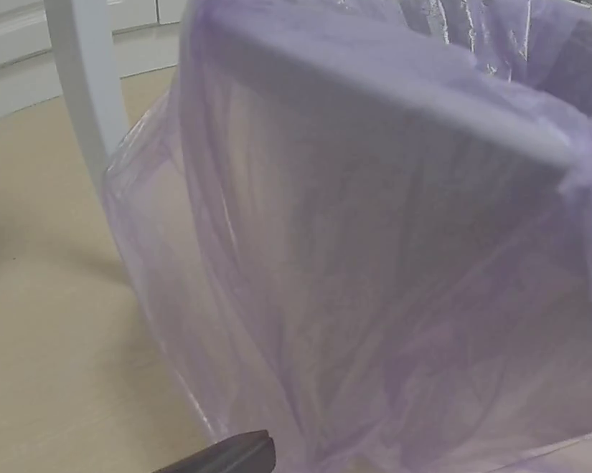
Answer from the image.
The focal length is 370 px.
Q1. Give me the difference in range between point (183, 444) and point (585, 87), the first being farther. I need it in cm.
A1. 7.9 cm.

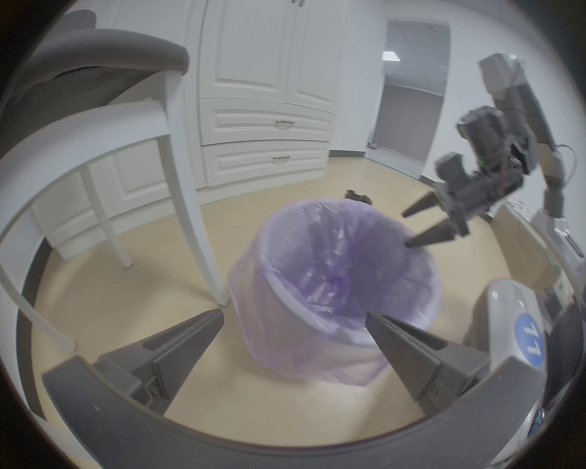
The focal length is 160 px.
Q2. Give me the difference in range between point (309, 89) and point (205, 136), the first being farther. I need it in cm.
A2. 13.0 cm.

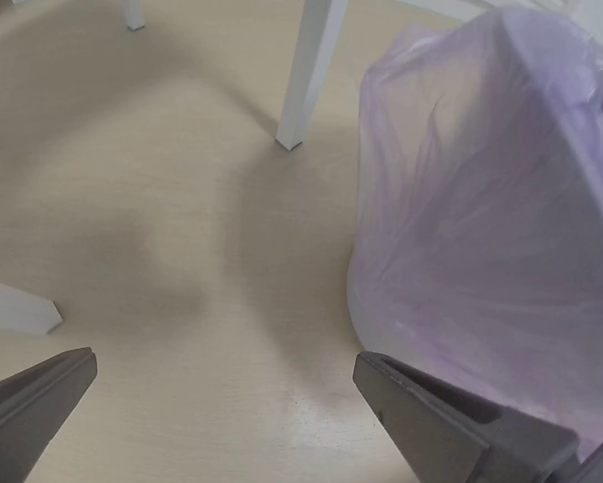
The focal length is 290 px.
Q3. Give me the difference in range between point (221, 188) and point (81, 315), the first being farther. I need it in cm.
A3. 8.3 cm.

